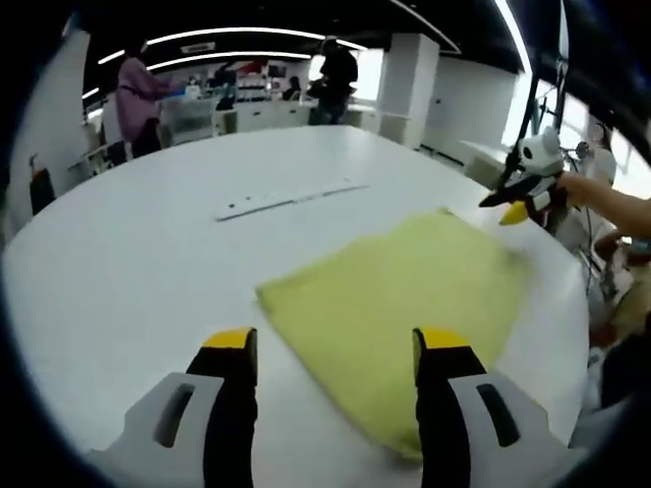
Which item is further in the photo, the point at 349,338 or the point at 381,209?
the point at 381,209

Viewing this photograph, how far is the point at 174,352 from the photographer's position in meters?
0.128

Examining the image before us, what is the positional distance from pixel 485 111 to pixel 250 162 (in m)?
4.810

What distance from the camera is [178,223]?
260 millimetres

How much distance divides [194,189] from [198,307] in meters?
0.269

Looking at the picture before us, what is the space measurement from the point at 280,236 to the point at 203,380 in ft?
0.724

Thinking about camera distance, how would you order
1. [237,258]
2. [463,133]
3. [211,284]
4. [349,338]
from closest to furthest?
[349,338] < [211,284] < [237,258] < [463,133]

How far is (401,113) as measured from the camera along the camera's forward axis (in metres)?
3.684

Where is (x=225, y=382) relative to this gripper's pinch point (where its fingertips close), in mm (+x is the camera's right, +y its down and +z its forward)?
(-37, 1, -67)

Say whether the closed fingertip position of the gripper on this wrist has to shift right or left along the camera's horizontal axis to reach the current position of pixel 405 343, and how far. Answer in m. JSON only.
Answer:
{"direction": "right", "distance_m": 0.064}

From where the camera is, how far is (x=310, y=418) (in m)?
0.114

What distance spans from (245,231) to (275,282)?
3.83 inches

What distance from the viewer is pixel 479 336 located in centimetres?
17.6

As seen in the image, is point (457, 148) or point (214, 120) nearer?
point (214, 120)

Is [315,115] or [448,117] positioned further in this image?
[448,117]

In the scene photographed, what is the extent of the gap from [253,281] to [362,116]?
9.349ft

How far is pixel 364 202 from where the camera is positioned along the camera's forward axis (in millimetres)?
361

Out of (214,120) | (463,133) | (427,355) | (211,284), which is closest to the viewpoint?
(427,355)

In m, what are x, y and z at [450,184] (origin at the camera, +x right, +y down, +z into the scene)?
(0.315, -0.149, 0.518)

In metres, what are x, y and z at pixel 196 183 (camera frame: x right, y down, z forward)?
(-0.277, -0.111, 0.359)

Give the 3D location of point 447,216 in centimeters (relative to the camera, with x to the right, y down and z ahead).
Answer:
(20.9, -4.3, 36.4)

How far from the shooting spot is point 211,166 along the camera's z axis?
0.434 meters

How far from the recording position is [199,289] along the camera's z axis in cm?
18.6

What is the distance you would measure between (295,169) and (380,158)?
0.278 metres

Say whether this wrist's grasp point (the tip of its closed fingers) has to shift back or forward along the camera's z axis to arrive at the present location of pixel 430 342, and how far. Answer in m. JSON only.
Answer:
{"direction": "back", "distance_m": 0.036}

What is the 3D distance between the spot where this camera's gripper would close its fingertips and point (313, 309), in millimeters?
67

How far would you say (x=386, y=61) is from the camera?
3378 mm
